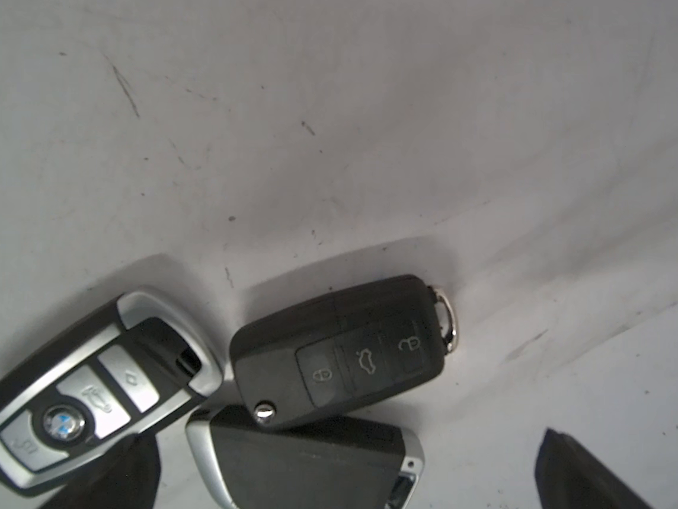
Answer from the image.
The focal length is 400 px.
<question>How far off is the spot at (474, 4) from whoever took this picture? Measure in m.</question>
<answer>0.108 m.</answer>
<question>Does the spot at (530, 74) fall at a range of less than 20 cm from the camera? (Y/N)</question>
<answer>Y.</answer>
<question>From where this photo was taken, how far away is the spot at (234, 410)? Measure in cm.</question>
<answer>13.6 cm.</answer>
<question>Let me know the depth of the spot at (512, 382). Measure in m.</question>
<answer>0.141 m.</answer>
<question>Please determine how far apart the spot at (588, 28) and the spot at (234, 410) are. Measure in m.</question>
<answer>0.155 m.</answer>
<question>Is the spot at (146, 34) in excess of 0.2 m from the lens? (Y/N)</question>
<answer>N.</answer>
